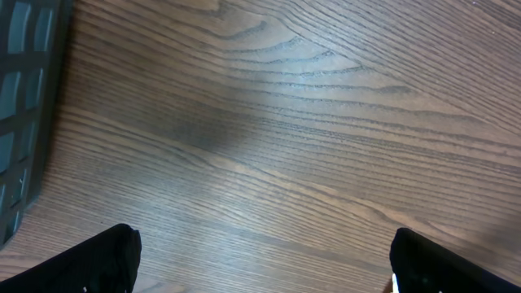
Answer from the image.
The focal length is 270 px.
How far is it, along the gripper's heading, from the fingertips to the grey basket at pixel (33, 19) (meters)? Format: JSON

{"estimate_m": 0.089}

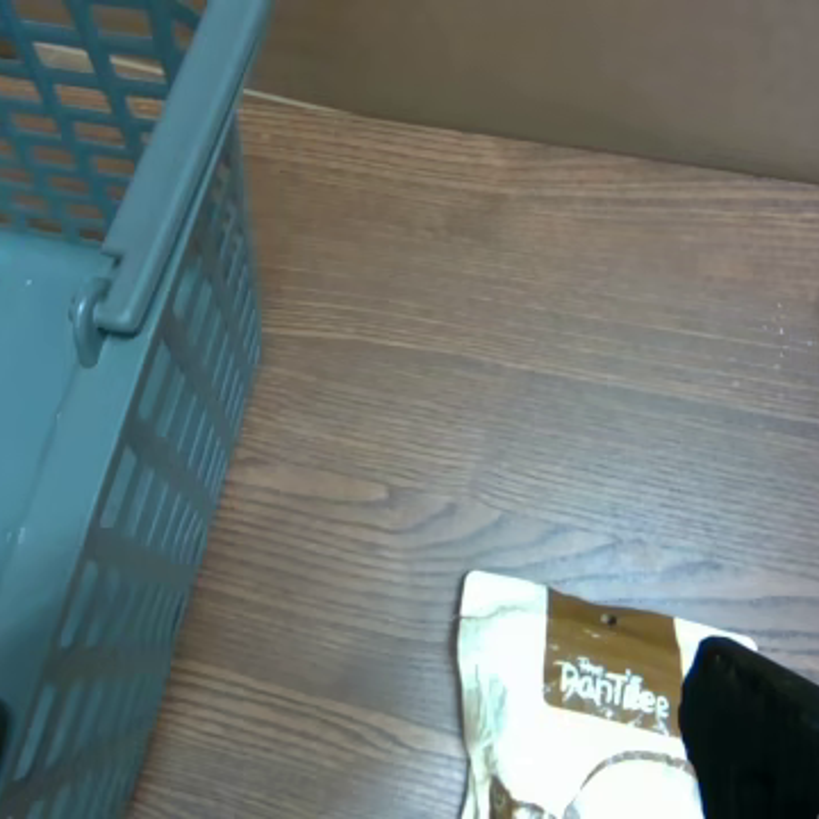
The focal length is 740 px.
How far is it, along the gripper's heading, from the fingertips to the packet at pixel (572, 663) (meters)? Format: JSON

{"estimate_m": 0.205}

